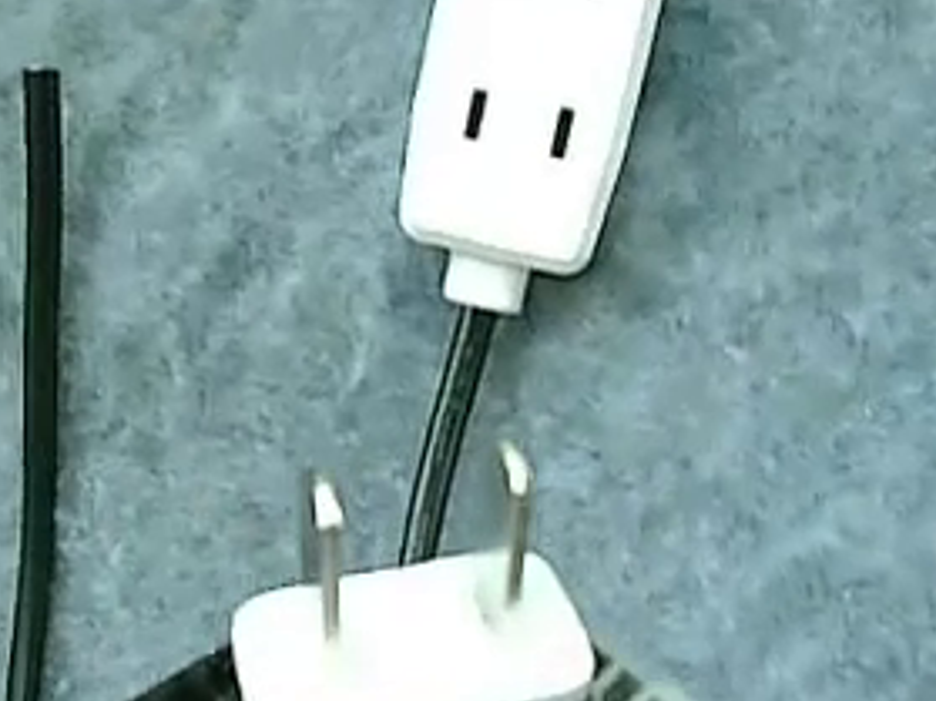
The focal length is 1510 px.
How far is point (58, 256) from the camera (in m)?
0.23
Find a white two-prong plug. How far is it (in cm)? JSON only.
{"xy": [410, 649], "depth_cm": 11.1}
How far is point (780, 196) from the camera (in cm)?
22.0
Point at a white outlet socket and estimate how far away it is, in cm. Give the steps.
Location: (538, 68)
Edges: (425, 52), (638, 99)
Apparent span = √((638 - 425)² + (99 - 52)²) = 218 px
True span ≈ 2.9 cm
Depth = focal length × true span / apparent span = 1510 × 2.9 / 218 = 20.1 cm
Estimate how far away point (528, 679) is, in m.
0.11
